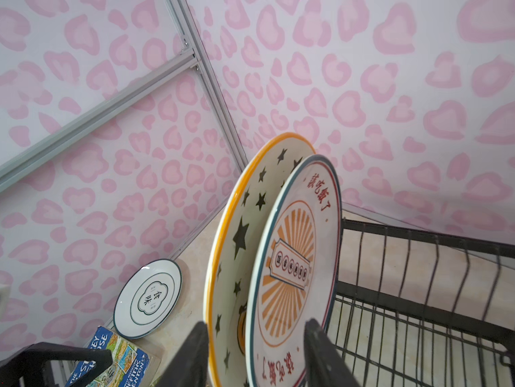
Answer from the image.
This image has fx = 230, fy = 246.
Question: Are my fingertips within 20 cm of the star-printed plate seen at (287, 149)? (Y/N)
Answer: Y

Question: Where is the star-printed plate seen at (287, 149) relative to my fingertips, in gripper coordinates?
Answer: 3.0 cm right, 4.2 cm up, 11.7 cm forward

